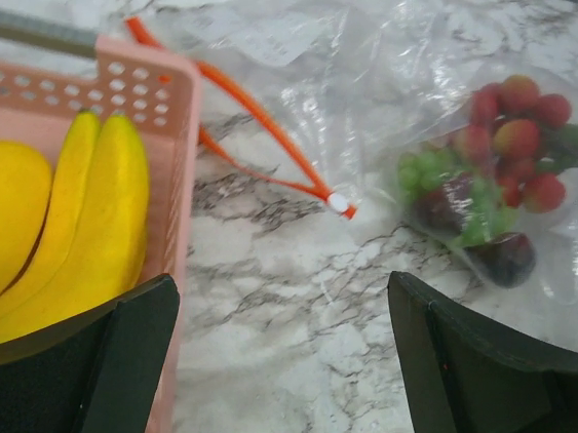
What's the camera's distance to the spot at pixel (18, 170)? 24.2 centimeters
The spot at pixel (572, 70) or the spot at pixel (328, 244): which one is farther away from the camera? The spot at pixel (572, 70)
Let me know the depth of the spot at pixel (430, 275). 37.6 centimeters
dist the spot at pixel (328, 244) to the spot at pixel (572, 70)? 51.4 centimeters
